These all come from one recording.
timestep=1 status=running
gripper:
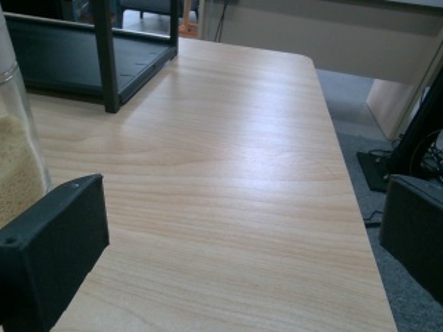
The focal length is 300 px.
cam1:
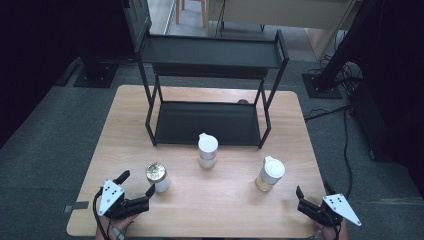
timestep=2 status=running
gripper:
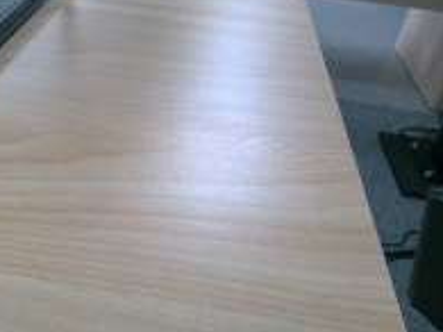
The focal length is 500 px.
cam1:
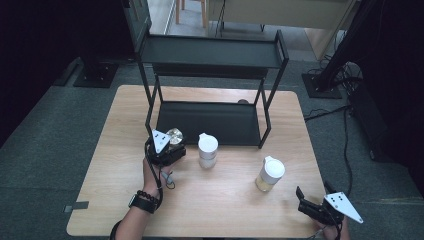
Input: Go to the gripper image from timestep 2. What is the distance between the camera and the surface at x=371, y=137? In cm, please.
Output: Roughly 164.0 centimetres.
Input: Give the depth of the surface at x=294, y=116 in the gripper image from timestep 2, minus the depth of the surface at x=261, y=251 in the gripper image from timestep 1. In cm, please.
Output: 10.8 centimetres.
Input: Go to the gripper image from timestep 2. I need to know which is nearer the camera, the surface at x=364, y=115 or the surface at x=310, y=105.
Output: The surface at x=310, y=105.
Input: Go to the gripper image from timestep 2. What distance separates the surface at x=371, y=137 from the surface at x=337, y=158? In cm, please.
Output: Roughly 145.4 centimetres.
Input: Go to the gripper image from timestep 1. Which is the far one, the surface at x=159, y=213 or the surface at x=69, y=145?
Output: The surface at x=69, y=145.
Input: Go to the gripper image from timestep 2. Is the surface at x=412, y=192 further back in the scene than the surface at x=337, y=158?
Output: Yes.
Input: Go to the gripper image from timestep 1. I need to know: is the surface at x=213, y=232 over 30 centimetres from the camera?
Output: No.
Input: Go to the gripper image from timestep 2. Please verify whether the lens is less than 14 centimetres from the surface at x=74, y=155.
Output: No.
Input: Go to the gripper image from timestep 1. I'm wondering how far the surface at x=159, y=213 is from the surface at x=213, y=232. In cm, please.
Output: Roughly 3.4 centimetres.
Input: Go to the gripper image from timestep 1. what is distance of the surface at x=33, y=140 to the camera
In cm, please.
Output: Roughly 14.2 centimetres.
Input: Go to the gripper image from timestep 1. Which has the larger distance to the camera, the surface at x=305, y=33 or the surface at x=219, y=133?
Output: The surface at x=305, y=33.
